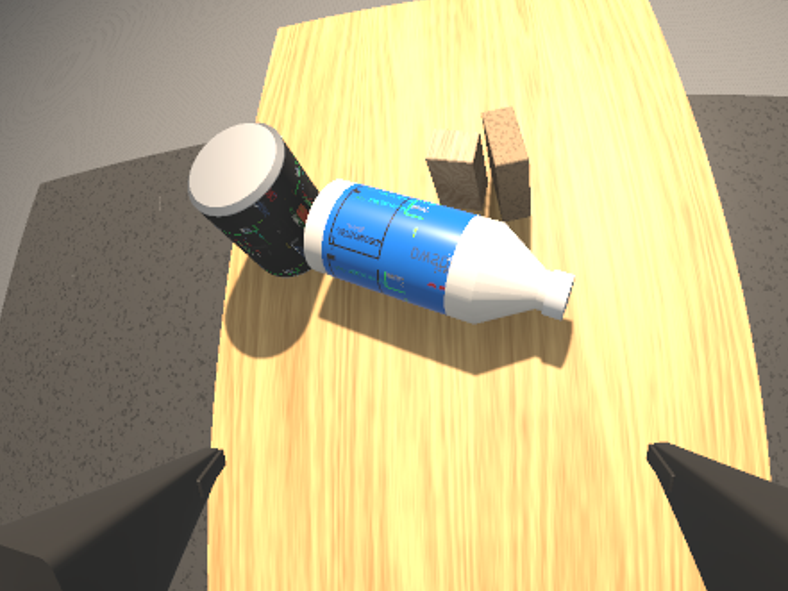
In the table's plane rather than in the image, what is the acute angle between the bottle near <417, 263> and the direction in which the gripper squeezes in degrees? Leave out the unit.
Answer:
23
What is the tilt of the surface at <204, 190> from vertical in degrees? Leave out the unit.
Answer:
89
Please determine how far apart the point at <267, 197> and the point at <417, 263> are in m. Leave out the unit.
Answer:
0.103
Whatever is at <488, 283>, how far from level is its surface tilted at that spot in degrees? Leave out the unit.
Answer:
43
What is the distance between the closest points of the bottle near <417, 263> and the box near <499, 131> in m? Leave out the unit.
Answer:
0.020
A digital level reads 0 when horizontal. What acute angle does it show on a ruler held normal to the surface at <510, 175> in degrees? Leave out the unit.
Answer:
0
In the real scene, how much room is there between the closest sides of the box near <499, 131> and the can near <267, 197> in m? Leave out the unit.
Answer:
0.128
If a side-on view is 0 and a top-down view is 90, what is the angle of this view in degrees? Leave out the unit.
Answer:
65
